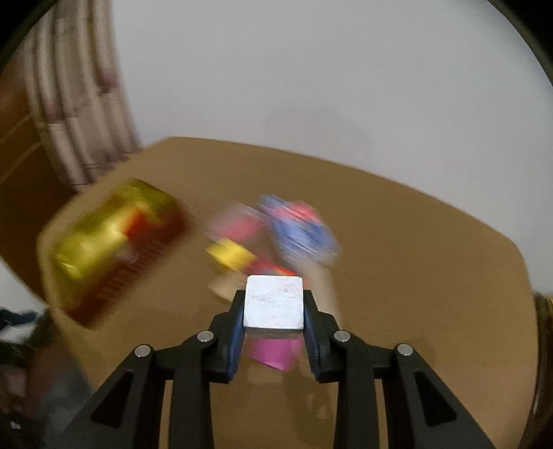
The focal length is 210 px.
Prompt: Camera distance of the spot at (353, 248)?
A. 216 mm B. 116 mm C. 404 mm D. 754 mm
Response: C. 404 mm

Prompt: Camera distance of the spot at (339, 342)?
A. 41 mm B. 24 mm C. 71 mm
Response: C. 71 mm

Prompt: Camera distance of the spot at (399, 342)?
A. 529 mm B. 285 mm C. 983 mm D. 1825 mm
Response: B. 285 mm

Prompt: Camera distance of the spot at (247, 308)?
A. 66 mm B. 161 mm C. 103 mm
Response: C. 103 mm

